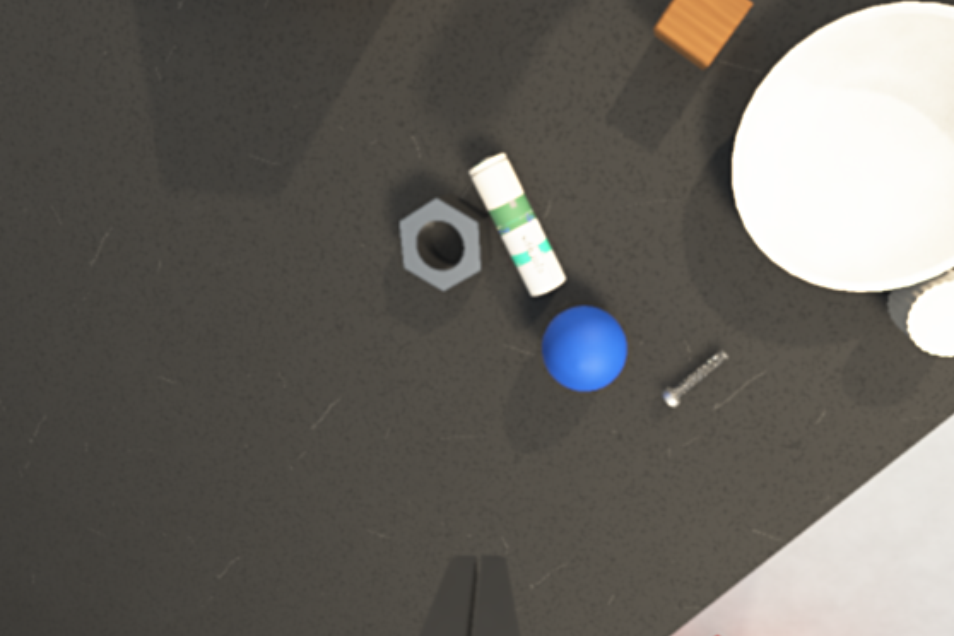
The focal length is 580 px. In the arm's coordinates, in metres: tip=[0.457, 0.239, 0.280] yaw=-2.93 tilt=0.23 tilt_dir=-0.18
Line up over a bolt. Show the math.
Bolt: at (693, 380)
Going straight down, the gripper lands at: (596, 273)
Gap right in the picture ≈ 0.049 m
Gap up in the picture ≈ -0.049 m
Picture right, in the arm's axes = (cos(yaw), sin(yaw)) = (cos(-2.93), sin(-2.93)) = (-0.978, -0.210)
Picture up, in the arm's axes = (-sin(yaw), cos(yaw)) = (0.210, -0.978)
Move = gap right · picture right + gap up · picture up = 0.049 · (-0.978, -0.210) + (-0.049) · (0.210, -0.978) = (-0.058, 0.038) m
Target = tip + move = (0.457, 0.239) + (-0.058, 0.038) = (0.399, 0.277) m
Distance to move = √((-0.058)² + 0.038²) = 0.069 m
Lined up before moving (within 0.02 m)? 0.069 ≥ 0.02, so no
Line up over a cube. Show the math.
Cube: at (701, 17)
Going straight down, the gripper lands at: (596, 273)
Gap right in the picture ≈ 0.038 m
Gap up in the picture ≈ 0.107 m
Picture right, in the arm's axes = (cos(yaw), sin(yaw)) = (cos(-2.93), sin(-2.93)) = (-0.978, -0.210)
Picture up, in the arm's axes = (-sin(yaw), cos(yaw)) = (0.210, -0.978)
Move = gap right · picture right + gap up · picture up = 0.038 · (-0.978, -0.210) + 0.107 · (0.210, -0.978) = (-0.015, -0.113) m
Target = tip + move = (0.457, 0.239) + (-0.015, -0.113) = (0.442, 0.126) m
Distance to move = √((-0.015)² + (-0.113)²) = 0.114 m
Lined up before moving (within 0.02 m)? 0.114 ≥ 0.02, so no
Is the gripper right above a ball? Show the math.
Ball: at (583, 347)
Going straight down, the gripper lands at: (596, 273)
Gap right in the picture ≈ -0.001 m
Gap up in the picture ≈ -0.023 m
Picture right, in the arm's axes = (cos(yaw), sin(yaw)) = (cos(-2.93), sin(-2.93)) = (-0.978, -0.210)
Picture up, in the arm's axes = (-sin(yaw), cos(yaw)) = (0.210, -0.978)
Move = gap right · picture right + gap up · picture up = -0.001 · (-0.978, -0.210) + (-0.023) · (0.210, -0.978) = (-0.004, 0.023) m
Target = tip + move = (0.457, 0.239) + (-0.004, 0.023) = (0.453, 0.262) m
Distance to move = √((-0.004)² + 0.023²) = 0.023 m
Lined up (within 0.02 m)? 0.023 ≥ 0.02, so no
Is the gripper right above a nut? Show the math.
Nut: at (426, 252)
Going straight down, the gripper lands at: (596, 273)
Gap right in the picture ≈ -0.083 m
Gap up in the picture ≈ 0.011 m
Picture right, in the arm's axes = (cos(yaw), sin(yaw)) = (cos(-2.93), sin(-2.93)) = (-0.978, -0.210)
Picture up, in the arm's axes = (-sin(yaw), cos(yaw)) = (0.210, -0.978)
Move = gap right · picture right + gap up · picture up = -0.083 · (-0.978, -0.210) + 0.011 · (0.210, -0.978) = (0.083, 0.007) m
Target = tip + move = (0.457, 0.239) + (0.083, 0.007) = (0.540, 0.246) m
Distance to move = √(0.083² + 0.007²) = 0.083 m
Lined up (within 0.02 m)? 0.083 ≥ 0.02, so no
